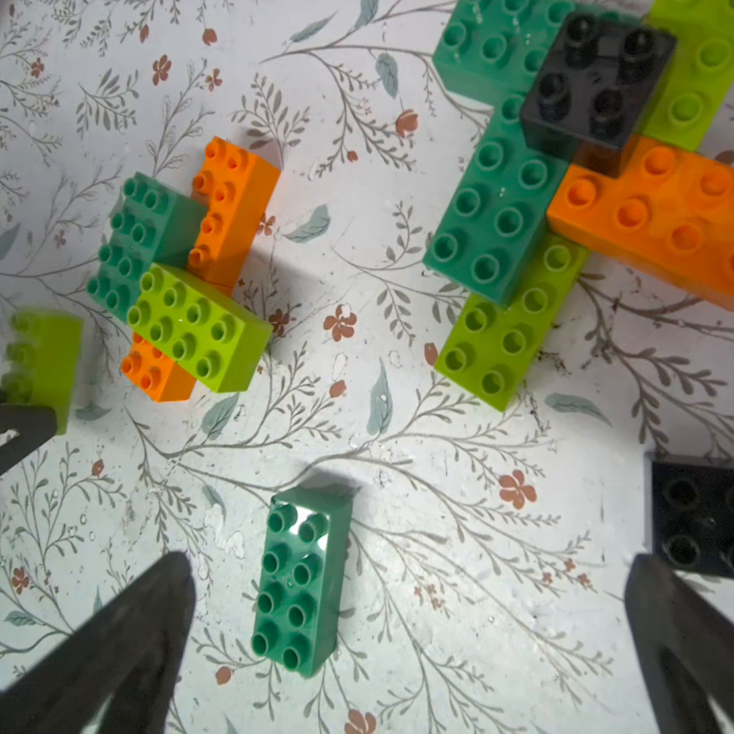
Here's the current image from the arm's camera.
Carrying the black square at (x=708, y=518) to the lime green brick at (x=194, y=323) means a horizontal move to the left in the frame.
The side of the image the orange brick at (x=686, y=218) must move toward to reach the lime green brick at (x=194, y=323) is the left.
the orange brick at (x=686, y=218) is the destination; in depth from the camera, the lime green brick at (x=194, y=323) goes closer
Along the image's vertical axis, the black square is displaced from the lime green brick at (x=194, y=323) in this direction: down.
